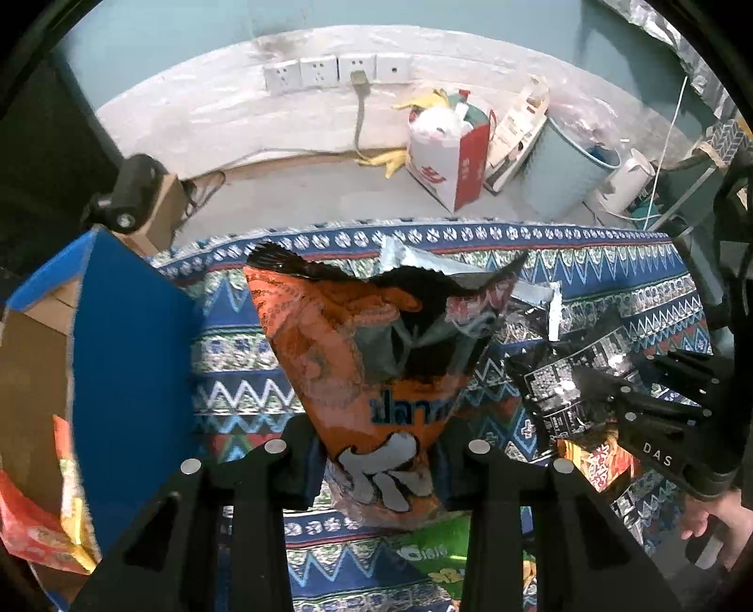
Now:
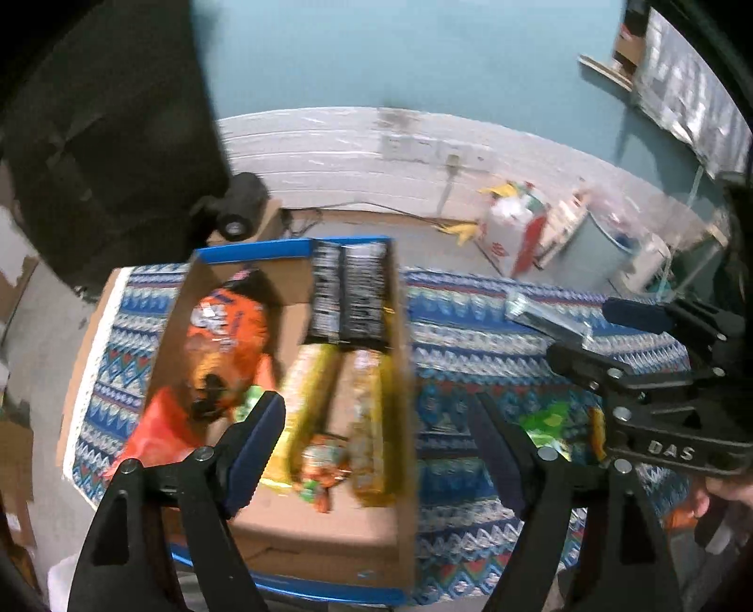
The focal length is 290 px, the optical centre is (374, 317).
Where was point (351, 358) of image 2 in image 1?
hidden
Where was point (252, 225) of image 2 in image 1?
[142, 212]
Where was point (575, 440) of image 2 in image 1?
hidden
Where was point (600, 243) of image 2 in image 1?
[568, 156]
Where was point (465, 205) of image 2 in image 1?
[386, 128]
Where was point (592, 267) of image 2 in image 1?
[561, 187]
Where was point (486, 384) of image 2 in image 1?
hidden
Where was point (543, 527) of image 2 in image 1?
on the gripper
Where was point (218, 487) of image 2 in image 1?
on the gripper
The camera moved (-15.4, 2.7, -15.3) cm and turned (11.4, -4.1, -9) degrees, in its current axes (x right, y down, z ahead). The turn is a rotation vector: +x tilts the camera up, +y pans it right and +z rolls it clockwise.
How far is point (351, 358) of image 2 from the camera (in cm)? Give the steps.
In image 1: hidden, so can't triangulate
Depth by eye: about 32.7 cm
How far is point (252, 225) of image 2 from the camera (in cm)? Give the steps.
In image 1: (142, 212)
Lens distortion: too large to triangulate
Depth by eye: about 76.5 cm
